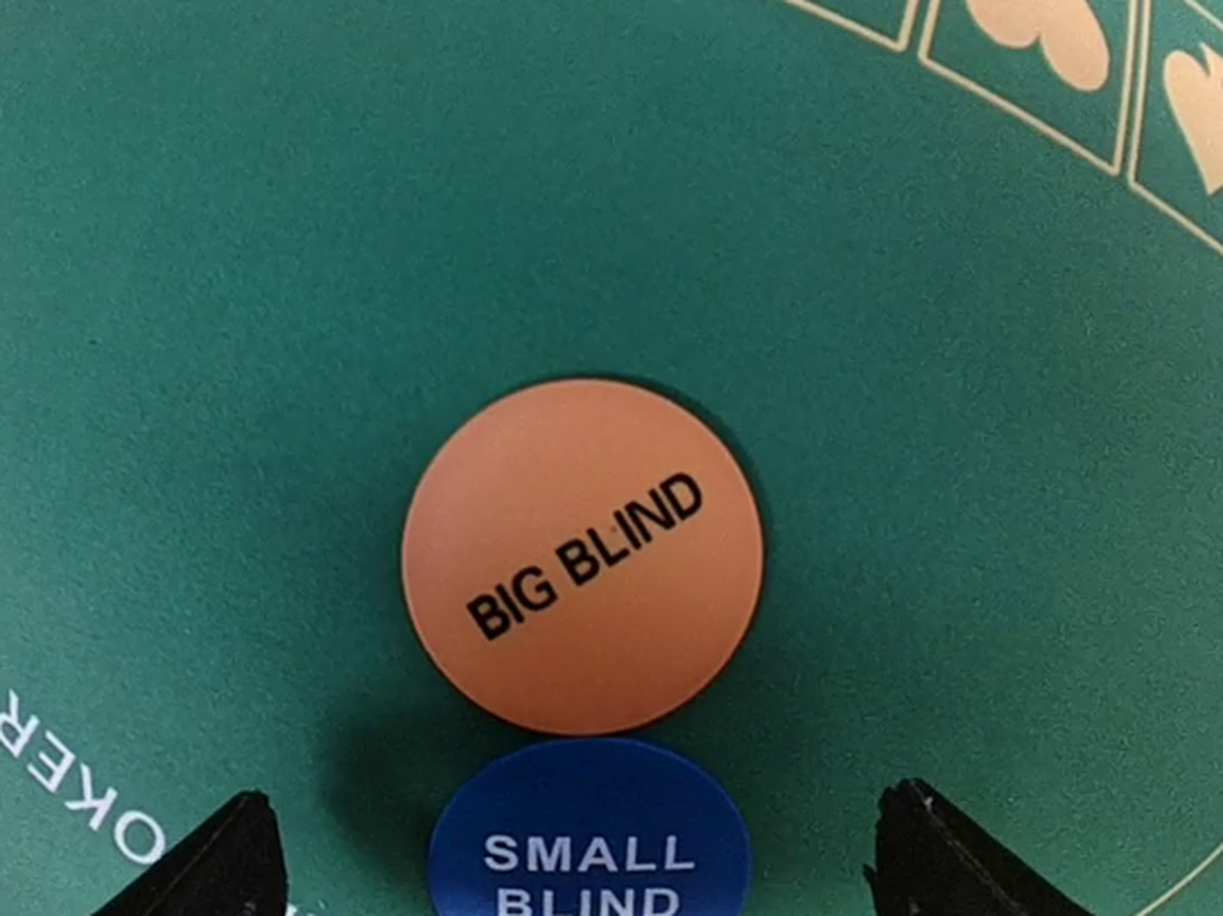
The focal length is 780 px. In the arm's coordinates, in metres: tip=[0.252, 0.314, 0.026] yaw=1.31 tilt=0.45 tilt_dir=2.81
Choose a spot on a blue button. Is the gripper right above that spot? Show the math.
Blue button: at (588, 858)
Where the gripper would land: (579, 810)
Gap right in the picture: about 0.001 m
Gap up in the picture: about -0.008 m
Picture right, in the arm's axes = (cos(yaw), sin(yaw)) = (cos(1.31), sin(1.31)) = (0.258, 0.966)
Picture up, in the arm's axes = (-sin(yaw), cos(yaw)) = (-0.966, 0.258)
Move = gap right * picture right + gap up * picture up = 0.001 * (0.258, 0.966) + (-0.008) * (-0.966, 0.258) = (0.008, -0.001) m
New position = tip + move = (0.252, 0.314) + (0.008, -0.001) = (0.260, 0.313) m
Length of the move = sqrt(0.008^2 + (-0.001)^2) = 0.008 m
Lined up (within 0.02 m)? 0.008 < 0.02, so yes
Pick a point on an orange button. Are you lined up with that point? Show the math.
Orange button: at (584, 537)
Where the gripper would land: (579, 810)
Gap right in the picture: about 0.001 m
Gap up in the picture: about 0.041 m
Picture right, in the arm's axes = (cos(yaw), sin(yaw)) = (cos(1.31), sin(1.31)) = (0.258, 0.966)
Picture up, in the arm's axes = (-sin(yaw), cos(yaw)) = (-0.966, 0.258)
Move = gap right * picture right + gap up * picture up = 0.001 * (0.258, 0.966) + 0.041 * (-0.966, 0.258) = (-0.039, 0.012) m
New position = tip + move = (0.252, 0.314) + (-0.039, 0.012) = (0.213, 0.326) m
Length of the move = sqrt((-0.039)^2 + 0.012^2) = 0.041 m
Lined up (within 0.02 m)? 0.041 >= 0.02, so no
